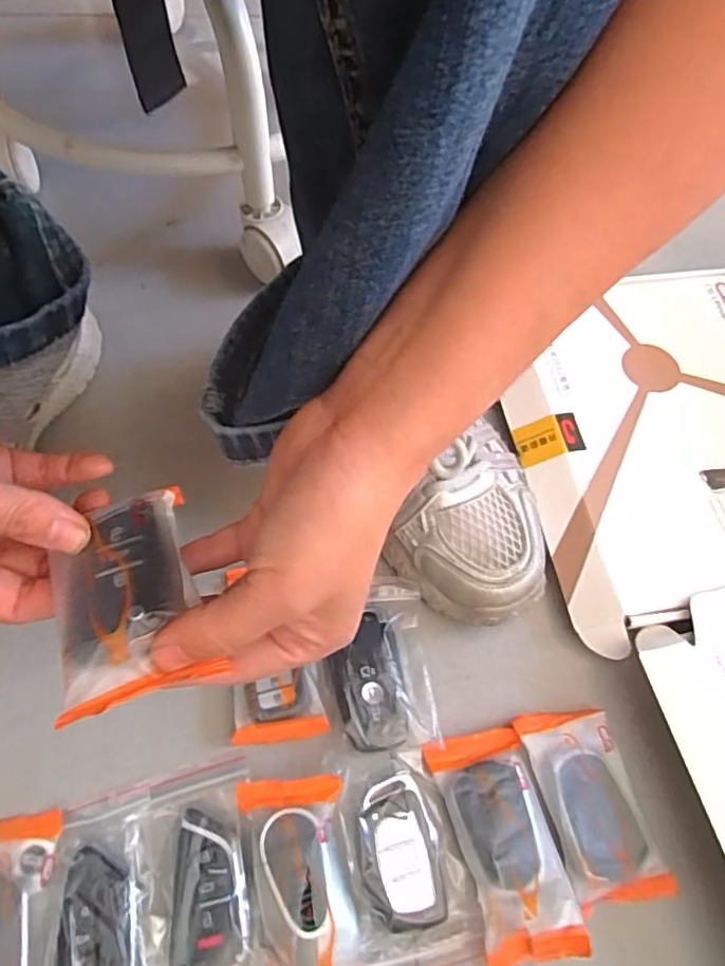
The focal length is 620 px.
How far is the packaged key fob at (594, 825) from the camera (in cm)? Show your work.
Edges: (559, 712), (631, 901)
Actual span: about 10.7 cm
Span in pixels = sqrt((631 - 559)^2 + (901 - 712)^2) = 202 px
Distance = focal length * actual span / span in pixels = 620 * 10.7 / 202 = 32.8 cm
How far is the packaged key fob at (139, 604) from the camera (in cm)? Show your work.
Edges: (97, 509), (145, 693)
Actual span: about 7.1 cm
Span in pixels = sqrt((145 - 97)^2 + (693 - 509)^2) = 190 px
Distance = focal length * actual span / span in pixels = 620 * 7.1 / 190 = 23.2 cm
